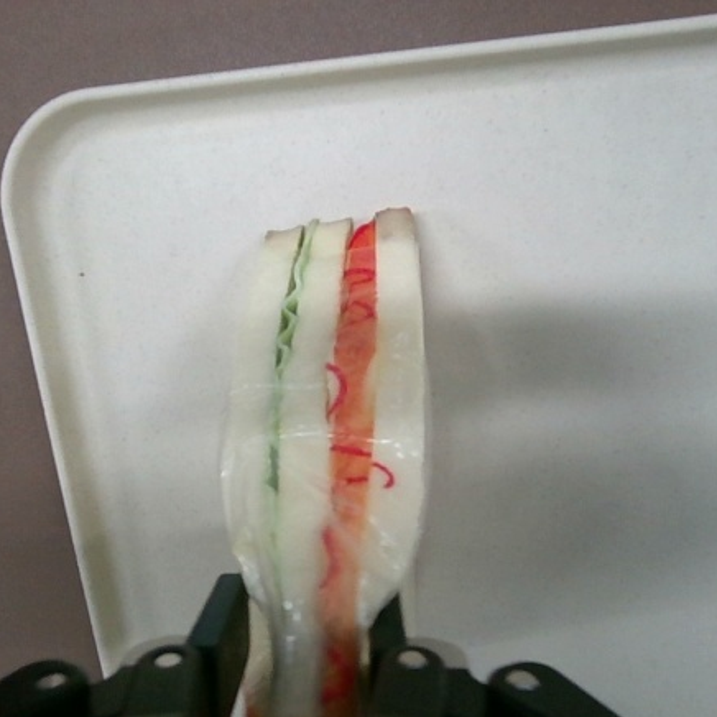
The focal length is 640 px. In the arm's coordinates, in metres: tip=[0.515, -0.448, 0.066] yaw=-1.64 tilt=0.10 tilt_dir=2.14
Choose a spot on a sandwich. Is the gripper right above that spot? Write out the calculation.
Sandwich: pixel (329, 444)
Spot straight below the gripper: (310, 607)
Gap right in the picture: about 0.006 m
Gap up in the picture: about 0.045 m
Picture right, in the arm's axes = (cos(yaw), sin(yaw)) = (cos(-1.64), sin(-1.64)) = (-0.069, -0.998)
Picture up, in the arm's axes = (-sin(yaw), cos(yaw)) = (0.998, -0.069)
Move = gap right * picture right + gap up * picture up = 0.006 * (-0.069, -0.998) + 0.045 * (0.998, -0.069) = (0.044, -0.009) m
Target = tip + move = (0.515, -0.448) + (0.044, -0.009) = (0.559, -0.457) m
Length of the move = sqrt(0.044^2 + (-0.009)^2) = 0.045 m
Lined up (within 0.02 m)? 0.045 >= 0.02, so no
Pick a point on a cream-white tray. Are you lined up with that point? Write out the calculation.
Cream-white tray: pixel (652, 249)
Spot straight below the gripper: (310, 607)
Gap right in the picture: about 0.098 m
Gap up in the picture: about 0.089 m
Picture right, in the arm's axes = (cos(yaw), sin(yaw)) = (cos(-1.64), sin(-1.64)) = (-0.069, -0.998)
Picture up, in the arm's axes = (-sin(yaw), cos(yaw)) = (0.998, -0.069)
Move = gap right * picture right + gap up * picture up = 0.098 * (-0.069, -0.998) + 0.089 * (0.998, -0.069) = (0.082, -0.104) m
Target = tip + move = (0.515, -0.448) + (0.082, -0.104) = (0.597, -0.552) m
Length of the move = sqrt(0.082^2 + (-0.104)^2) = 0.132 m
Lined up (within 0.02 m)? 0.132 >= 0.02, so no
